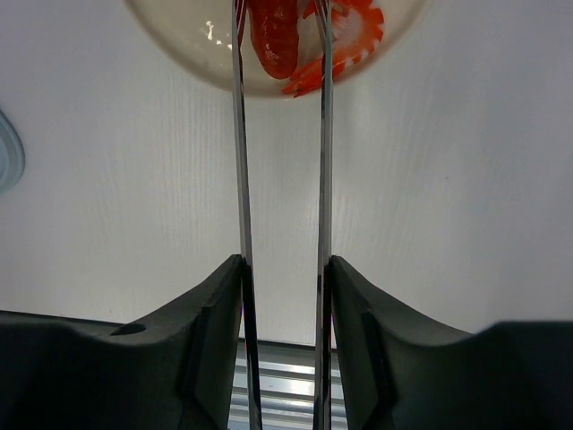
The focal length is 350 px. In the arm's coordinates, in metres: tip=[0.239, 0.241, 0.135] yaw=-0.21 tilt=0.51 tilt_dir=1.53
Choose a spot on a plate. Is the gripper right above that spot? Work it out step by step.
Plate: pixel (192, 29)
Going straight down, the gripper lands at: (302, 184)
Gap right in the picture ≈ -0.071 m
Gap up in the picture ≈ 0.106 m
Picture right, in the arm's axes = (cos(yaw), sin(yaw)) = (cos(-0.21), sin(-0.21)) = (0.978, -0.208)
Picture up, in the arm's axes = (-sin(yaw), cos(yaw)) = (0.208, 0.978)
Move = gap right × picture right + gap up × picture up = -0.071 × (0.978, -0.208) + 0.106 × (0.208, 0.978) = (-0.047, 0.118) m
Target = tip + move = (0.239, 0.241) + (-0.047, 0.118) = (0.192, 0.359) m
Length of the move = √((-0.047)² + 0.118²) = 0.127 m
Lined up (within 0.02 m)? 0.127 ≥ 0.02, so no
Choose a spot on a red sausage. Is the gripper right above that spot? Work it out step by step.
Red sausage: pixel (273, 17)
Going straight down, the gripper lands at: (302, 184)
Gap right in the picture ≈ -0.015 m
Gap up in the picture ≈ 0.107 m
Picture right, in the arm's axes = (cos(yaw), sin(yaw)) = (cos(-0.21), sin(-0.21)) = (0.978, -0.208)
Picture up, in the arm's axes = (-sin(yaw), cos(yaw)) = (0.208, 0.978)
Move = gap right × picture right + gap up × picture up = -0.015 × (0.978, -0.208) + 0.107 × (0.208, 0.978) = (0.008, 0.108) m
Target = tip + move = (0.239, 0.241) + (0.008, 0.108) = (0.247, 0.349) m
Length of the move = √(0.008² + 0.108²) = 0.108 m
Lined up (within 0.02 m)? 0.108 ≥ 0.02, so no
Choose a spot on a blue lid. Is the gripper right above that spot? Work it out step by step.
Blue lid: pixel (11, 145)
Going straight down, the gripper lands at: (302, 184)
Gap right in the picture ≈ -0.222 m
Gap up in the picture ≈ 0.030 m
Picture right, in the arm's axes = (cos(yaw), sin(yaw)) = (cos(-0.21), sin(-0.21)) = (0.978, -0.208)
Picture up, in the arm's axes = (-sin(yaw), cos(yaw)) = (0.208, 0.978)
Move = gap right × picture right + gap up × picture up = -0.222 × (0.978, -0.208) + 0.030 × (0.208, 0.978) = (-0.211, 0.076) m
Target = tip + move = (0.239, 0.241) + (-0.211, 0.076) = (0.028, 0.317) m
Length of the move = √((-0.211)² + 0.076²) = 0.224 m
Lined up (within 0.02 m)? 0.224 ≥ 0.02, so no
